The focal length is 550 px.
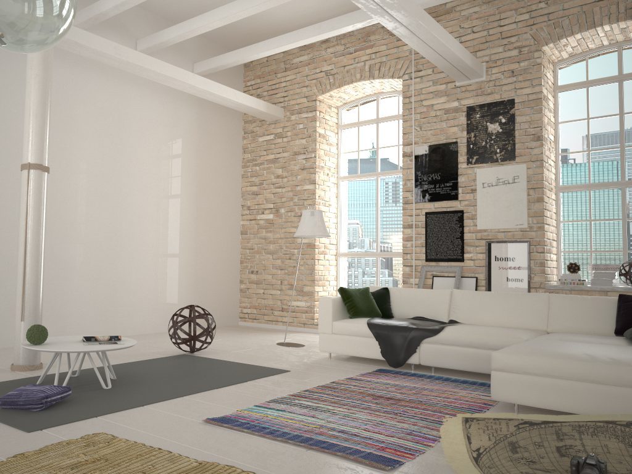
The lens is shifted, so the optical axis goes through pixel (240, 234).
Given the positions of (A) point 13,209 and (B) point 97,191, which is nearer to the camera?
(A) point 13,209

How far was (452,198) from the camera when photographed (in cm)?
727

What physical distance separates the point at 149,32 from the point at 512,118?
518 centimetres

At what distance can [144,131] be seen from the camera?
26.6ft

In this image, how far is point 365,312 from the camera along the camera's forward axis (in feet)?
19.7

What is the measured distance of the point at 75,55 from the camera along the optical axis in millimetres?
7239

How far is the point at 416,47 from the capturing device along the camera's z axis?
244 inches

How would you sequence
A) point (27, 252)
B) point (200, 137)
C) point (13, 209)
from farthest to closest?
1. point (200, 137)
2. point (13, 209)
3. point (27, 252)

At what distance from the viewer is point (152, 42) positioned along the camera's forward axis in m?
7.78

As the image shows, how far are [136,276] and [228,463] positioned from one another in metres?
5.38

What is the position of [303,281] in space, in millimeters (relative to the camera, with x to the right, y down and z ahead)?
(1015, 747, 8754)

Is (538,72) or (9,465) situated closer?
(9,465)

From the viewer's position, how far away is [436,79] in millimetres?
7540

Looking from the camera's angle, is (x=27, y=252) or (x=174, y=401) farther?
(x=27, y=252)

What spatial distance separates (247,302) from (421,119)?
4.10 metres

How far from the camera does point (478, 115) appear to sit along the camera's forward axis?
7.13 metres

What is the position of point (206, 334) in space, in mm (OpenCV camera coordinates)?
(-399, 1184, 6510)

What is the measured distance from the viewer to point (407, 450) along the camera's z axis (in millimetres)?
2970

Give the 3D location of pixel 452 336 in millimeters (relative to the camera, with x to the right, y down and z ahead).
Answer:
(1974, 952, 5109)

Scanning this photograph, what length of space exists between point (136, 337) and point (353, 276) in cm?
362

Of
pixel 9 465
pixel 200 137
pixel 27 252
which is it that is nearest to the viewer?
pixel 9 465

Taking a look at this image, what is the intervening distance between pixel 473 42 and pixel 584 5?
1269 mm

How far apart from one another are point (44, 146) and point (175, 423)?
10.0ft
